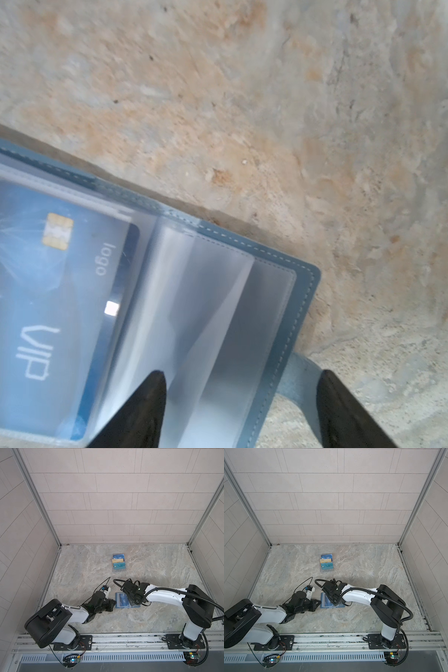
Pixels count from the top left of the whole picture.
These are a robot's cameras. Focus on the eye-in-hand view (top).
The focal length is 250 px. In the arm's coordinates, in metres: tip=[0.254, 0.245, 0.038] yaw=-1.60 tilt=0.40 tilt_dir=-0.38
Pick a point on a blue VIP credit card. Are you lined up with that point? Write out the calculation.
Blue VIP credit card: pixel (34, 295)
Going straight down, the gripper lands at: (228, 357)
Error right in the picture ≈ -0.072 m
Error up in the picture ≈ 0.033 m
Picture right, in the arm's axes = (cos(yaw), sin(yaw)) = (cos(-1.60), sin(-1.60)) = (-0.029, -1.000)
Picture up, in the arm's axes = (-sin(yaw), cos(yaw)) = (1.000, -0.029)
Move = error right × picture right + error up × picture up = -0.072 × (-0.029, -1.000) + 0.033 × (1.000, -0.029) = (0.035, 0.071) m
Goal = tip + move = (0.254, 0.245) + (0.035, 0.071) = (0.289, 0.316) m
Length of the move = √(0.035² + 0.071²) = 0.079 m
Lined up (within 0.02 m)? 0.079 ≥ 0.02, so no
